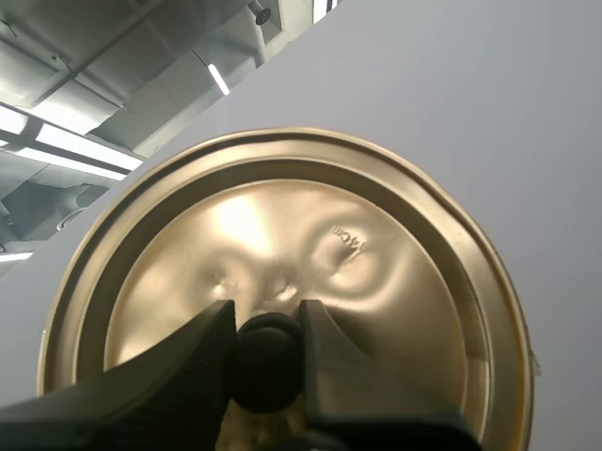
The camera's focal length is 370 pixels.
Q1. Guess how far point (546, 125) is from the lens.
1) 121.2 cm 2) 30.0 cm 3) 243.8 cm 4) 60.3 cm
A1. 2)

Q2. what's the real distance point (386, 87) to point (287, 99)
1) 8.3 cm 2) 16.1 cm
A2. 1)

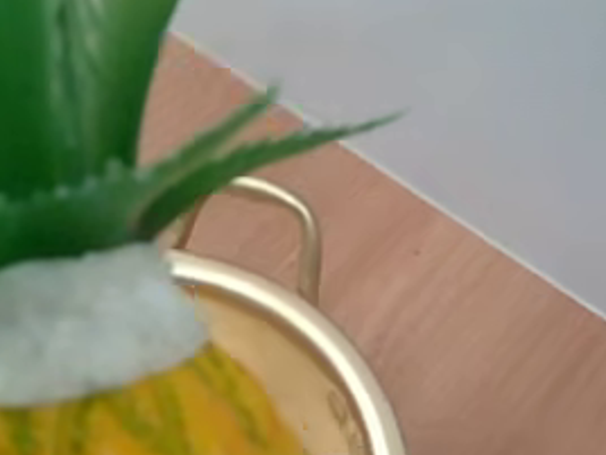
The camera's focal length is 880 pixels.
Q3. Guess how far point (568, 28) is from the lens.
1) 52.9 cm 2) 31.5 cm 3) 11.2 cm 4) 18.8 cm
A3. 2)

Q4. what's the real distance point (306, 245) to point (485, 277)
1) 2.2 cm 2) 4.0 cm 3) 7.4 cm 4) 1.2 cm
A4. 3)

